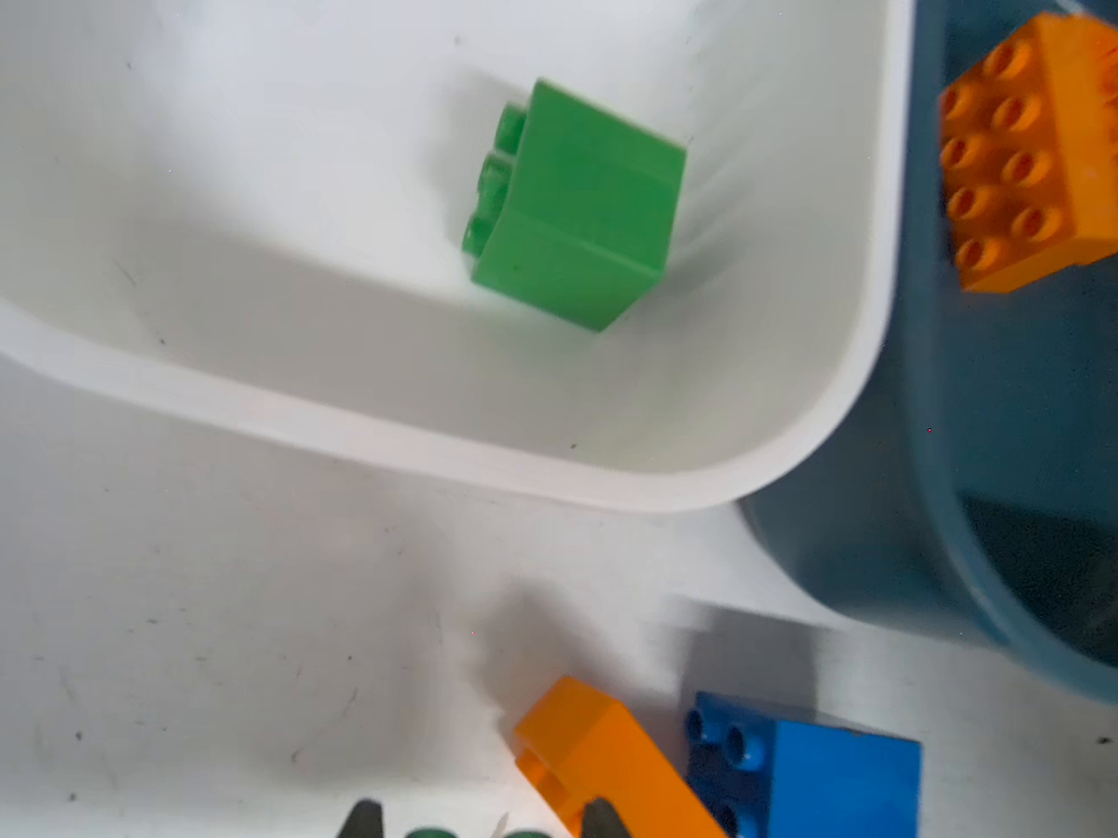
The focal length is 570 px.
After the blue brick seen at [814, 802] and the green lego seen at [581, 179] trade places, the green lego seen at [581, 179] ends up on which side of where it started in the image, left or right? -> right
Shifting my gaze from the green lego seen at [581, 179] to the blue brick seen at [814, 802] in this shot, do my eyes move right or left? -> right
